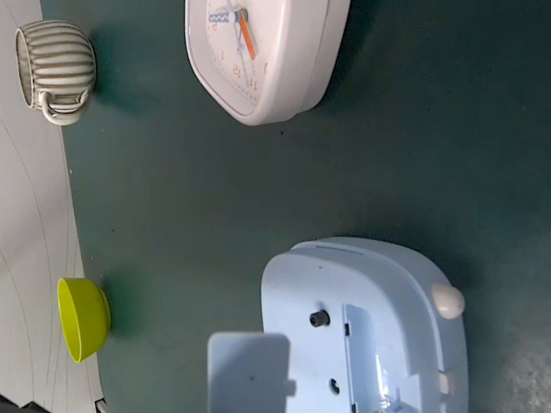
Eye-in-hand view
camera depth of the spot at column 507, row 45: 0.17 metres
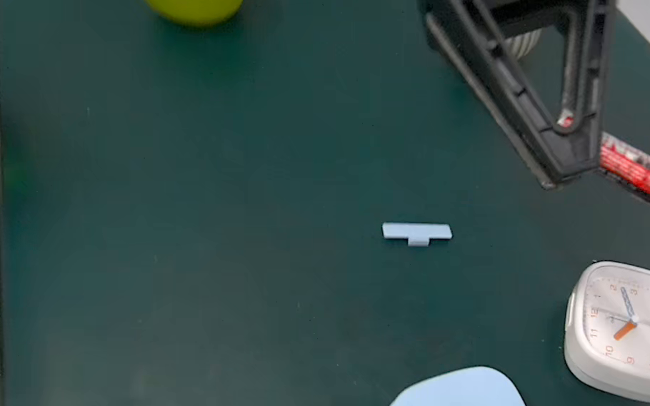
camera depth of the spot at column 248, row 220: 0.42 metres
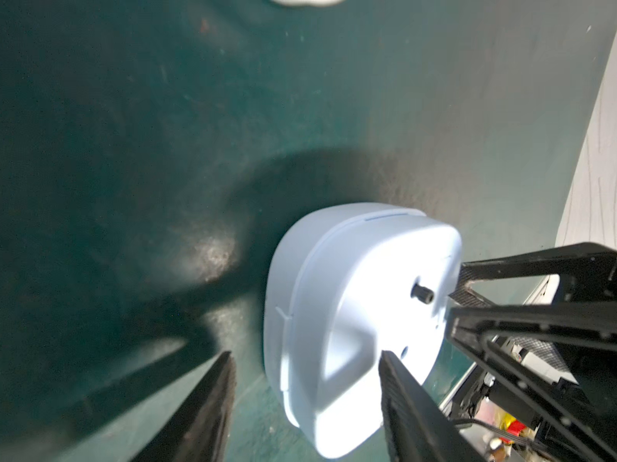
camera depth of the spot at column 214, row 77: 0.07 metres
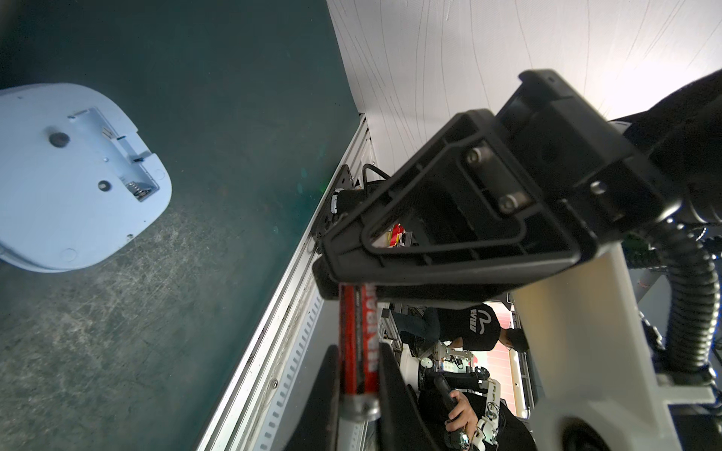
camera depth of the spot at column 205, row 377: 0.25 metres
